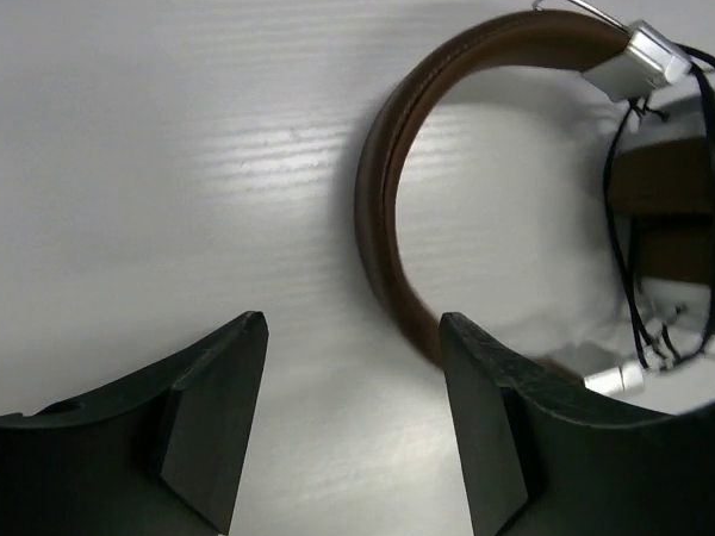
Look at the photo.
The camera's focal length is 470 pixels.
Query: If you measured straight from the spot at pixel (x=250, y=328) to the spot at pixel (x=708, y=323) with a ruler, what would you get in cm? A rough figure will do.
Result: 17 centimeters
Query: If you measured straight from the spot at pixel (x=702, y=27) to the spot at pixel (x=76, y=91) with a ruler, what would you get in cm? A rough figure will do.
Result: 28 centimeters
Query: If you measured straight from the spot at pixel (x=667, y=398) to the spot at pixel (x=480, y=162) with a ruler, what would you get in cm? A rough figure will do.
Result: 15 centimeters
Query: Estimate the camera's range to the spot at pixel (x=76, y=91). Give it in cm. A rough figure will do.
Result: 16 centimeters
